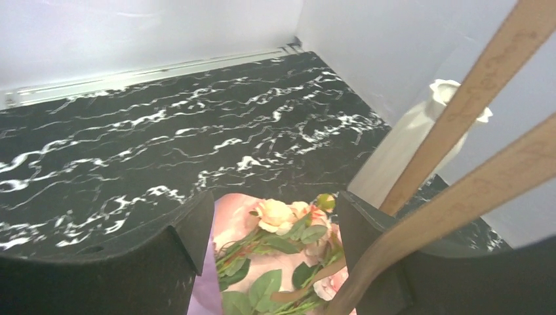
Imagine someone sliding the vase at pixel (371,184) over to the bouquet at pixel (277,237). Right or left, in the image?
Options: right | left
left
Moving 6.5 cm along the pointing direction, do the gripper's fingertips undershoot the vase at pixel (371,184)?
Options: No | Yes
Yes
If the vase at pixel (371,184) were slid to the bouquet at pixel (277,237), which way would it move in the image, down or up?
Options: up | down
down
